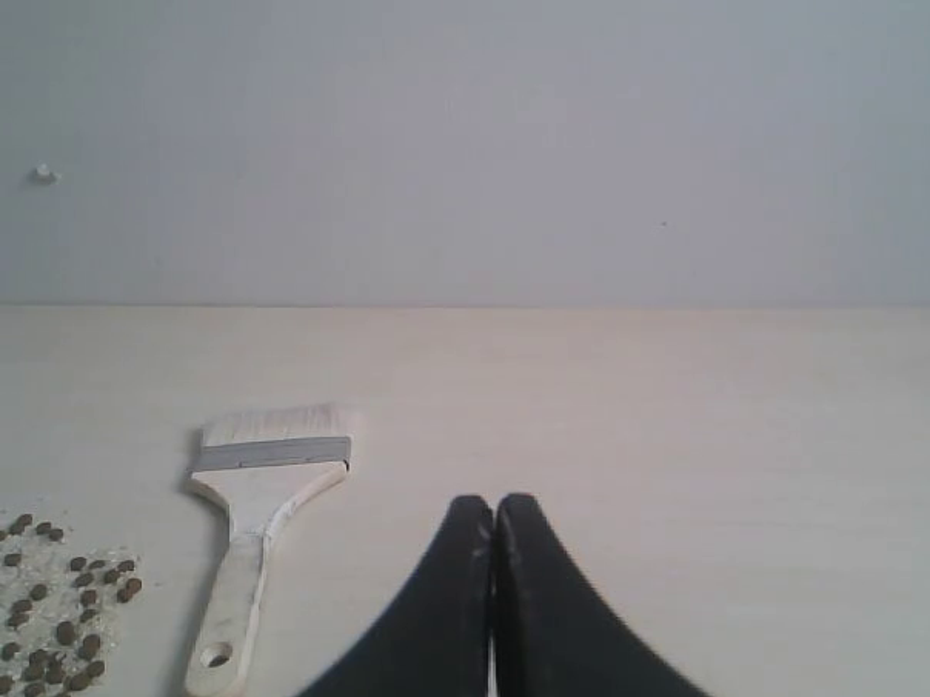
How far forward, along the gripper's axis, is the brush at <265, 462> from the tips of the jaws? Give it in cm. roughly 32.8 centimeters
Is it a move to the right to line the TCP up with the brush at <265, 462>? no
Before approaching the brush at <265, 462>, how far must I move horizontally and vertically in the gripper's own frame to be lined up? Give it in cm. 13.9 centimeters to the left / 17.1 centimeters down
